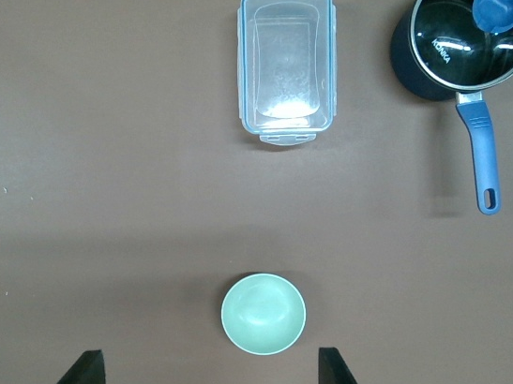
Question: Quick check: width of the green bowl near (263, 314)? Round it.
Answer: 14 centimeters

